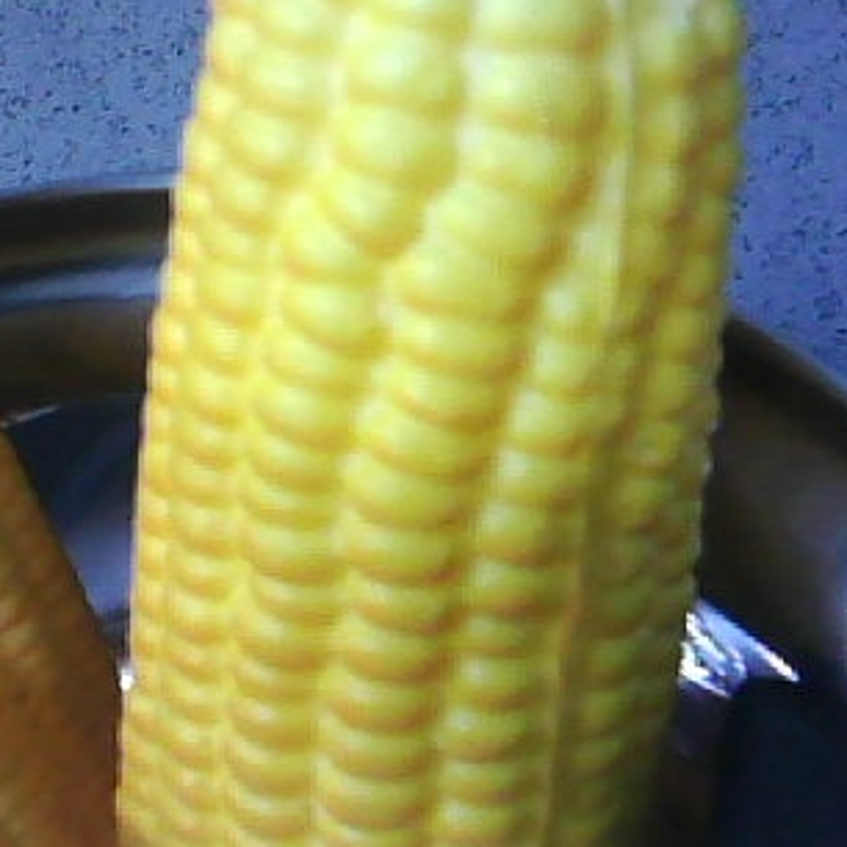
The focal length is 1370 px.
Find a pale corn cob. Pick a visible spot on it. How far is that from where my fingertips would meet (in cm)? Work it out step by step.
Where the fingertips would meet: at (308, 772), depth ≈ 12.0 cm
Pale corn cob: at (430, 408), depth ≈ 9.3 cm
Forward = object depth − fingertip depth = 9.3 − 12.0 = -2.7 cm
Right of the fingertips ≈ 0.8 cm
Down from the fingertips ≈ -3.2 cm
Total distance = √(forward² + right² + down²) = √((-2.7)² + 0.8² + (-3.2)²) = 4.3 cm
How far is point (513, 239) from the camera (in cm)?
8.8
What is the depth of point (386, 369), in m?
0.09
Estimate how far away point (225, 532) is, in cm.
10.4
